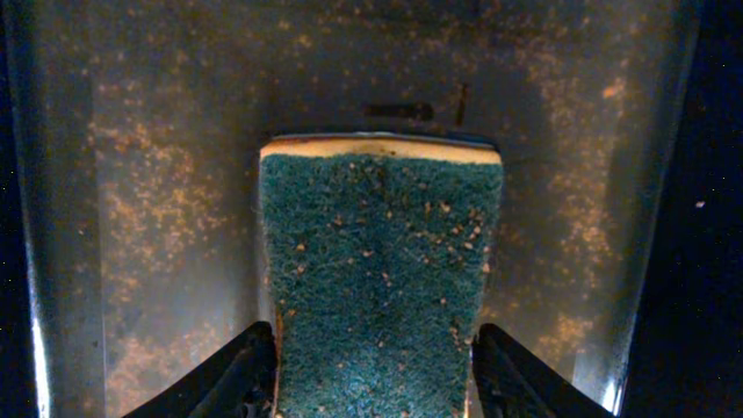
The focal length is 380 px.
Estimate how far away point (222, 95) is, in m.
0.101
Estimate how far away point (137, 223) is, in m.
0.107
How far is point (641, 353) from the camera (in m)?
0.110
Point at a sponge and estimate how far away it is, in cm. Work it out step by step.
Position in the image: (380, 204)
Edge pixels: (270, 278), (484, 276)
Size in the image = √((484 - 270)² + (278 - 276)²) = 214 px
Actual size ≈ 4.6 cm
Distance = focal length · actual size / size in the image = 380 · 4.6 / 214 = 8.2 cm
